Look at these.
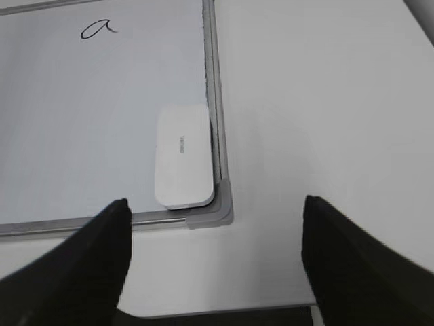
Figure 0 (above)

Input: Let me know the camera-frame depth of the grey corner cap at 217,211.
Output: 0.346 metres
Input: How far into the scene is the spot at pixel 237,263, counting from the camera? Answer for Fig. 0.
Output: 0.332 metres
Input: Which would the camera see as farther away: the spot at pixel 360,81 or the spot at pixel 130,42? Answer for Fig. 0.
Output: the spot at pixel 130,42
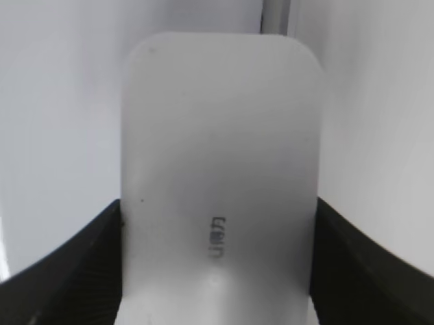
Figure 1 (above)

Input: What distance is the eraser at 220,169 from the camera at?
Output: 0.102 metres
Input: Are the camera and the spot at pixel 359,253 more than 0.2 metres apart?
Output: no
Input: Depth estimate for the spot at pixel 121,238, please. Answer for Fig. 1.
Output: 0.105 metres
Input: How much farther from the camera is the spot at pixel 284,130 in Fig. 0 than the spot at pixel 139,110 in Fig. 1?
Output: 0.309 metres
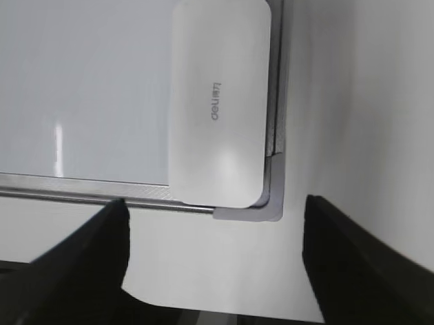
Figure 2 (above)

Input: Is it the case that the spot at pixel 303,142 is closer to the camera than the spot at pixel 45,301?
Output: no
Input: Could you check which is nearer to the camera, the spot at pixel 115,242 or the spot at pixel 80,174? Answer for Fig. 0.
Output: the spot at pixel 115,242
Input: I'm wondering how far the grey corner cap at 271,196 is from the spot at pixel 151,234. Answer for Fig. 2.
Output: 0.100 metres
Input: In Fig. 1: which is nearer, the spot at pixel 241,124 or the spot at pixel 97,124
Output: the spot at pixel 241,124
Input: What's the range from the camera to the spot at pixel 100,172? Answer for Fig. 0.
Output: 0.403 metres
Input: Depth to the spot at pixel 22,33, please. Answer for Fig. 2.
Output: 0.253 metres
